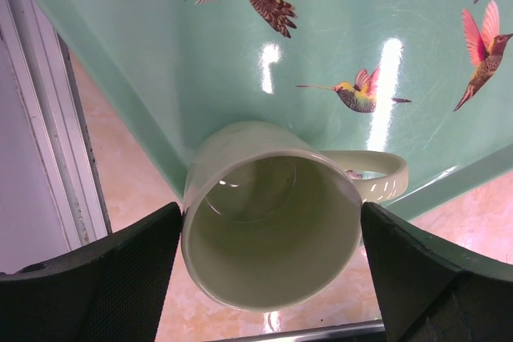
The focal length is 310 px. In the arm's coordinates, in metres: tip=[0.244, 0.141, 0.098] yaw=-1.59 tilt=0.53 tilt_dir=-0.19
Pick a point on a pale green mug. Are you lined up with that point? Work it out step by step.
Pale green mug: at (273, 196)
Spot straight below the gripper: (260, 165)
Gap right in the picture ~ 0.008 m
Gap up in the picture ~ -0.023 m
Picture right, in the arm's axes = (cos(yaw), sin(yaw)) = (cos(-1.59), sin(-1.59)) = (-0.019, -1.000)
Picture up, in the arm's axes = (-sin(yaw), cos(yaw)) = (1.000, -0.019)
Move = gap right * picture right + gap up * picture up = 0.008 * (-0.019, -1.000) + (-0.023) * (1.000, -0.019) = (-0.023, -0.008) m
Target = tip + move = (0.244, 0.141) + (-0.023, -0.008) = (0.221, 0.133) m
Distance to move = sqrt((-0.023)**2 + (-0.008)**2) = 0.024 m
Lined up (within 0.02 m)? 0.024 >= 0.02, so no
